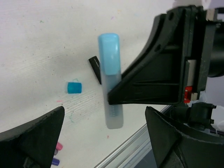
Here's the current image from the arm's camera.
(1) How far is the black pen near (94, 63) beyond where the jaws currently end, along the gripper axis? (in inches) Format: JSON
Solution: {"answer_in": 7.7}
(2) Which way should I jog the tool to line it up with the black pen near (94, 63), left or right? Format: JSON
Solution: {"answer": "left"}
